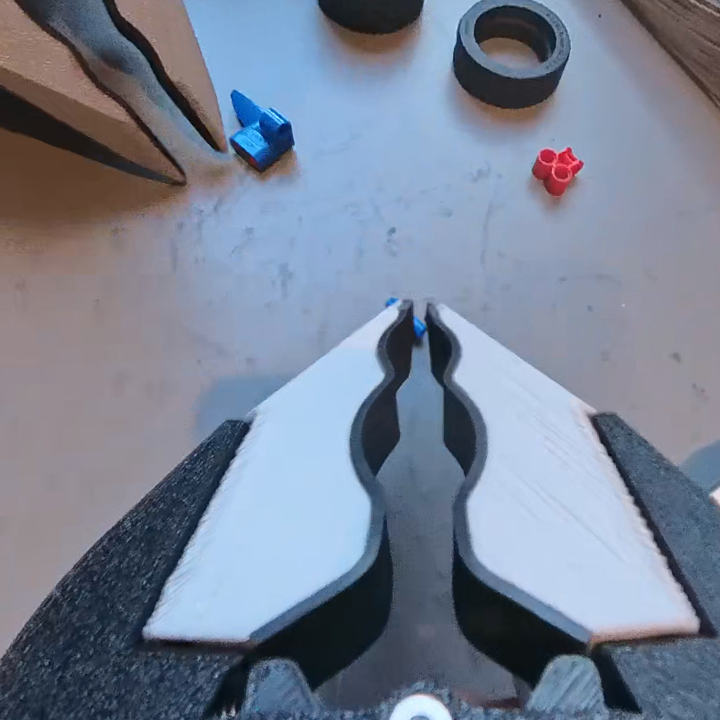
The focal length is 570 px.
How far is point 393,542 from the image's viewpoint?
159mm

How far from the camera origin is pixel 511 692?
14.4cm

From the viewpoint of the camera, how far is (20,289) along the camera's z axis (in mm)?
189

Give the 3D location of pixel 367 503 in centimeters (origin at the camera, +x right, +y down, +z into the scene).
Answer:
(0.2, 2.0, 8.0)

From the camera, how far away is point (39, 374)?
0.179 meters

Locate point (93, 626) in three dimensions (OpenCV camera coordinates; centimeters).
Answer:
(-2.9, 3.0, 6.8)

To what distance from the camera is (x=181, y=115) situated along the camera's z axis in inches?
8.33

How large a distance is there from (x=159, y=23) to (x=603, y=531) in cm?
18.1

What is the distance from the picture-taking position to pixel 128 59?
0.724ft

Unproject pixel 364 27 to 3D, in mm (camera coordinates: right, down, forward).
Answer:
(4, -128, 222)

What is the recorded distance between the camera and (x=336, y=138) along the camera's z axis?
0.208 metres

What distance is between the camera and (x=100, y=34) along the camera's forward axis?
22.5 cm

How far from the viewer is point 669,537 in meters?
0.070

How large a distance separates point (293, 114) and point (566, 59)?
10.2cm
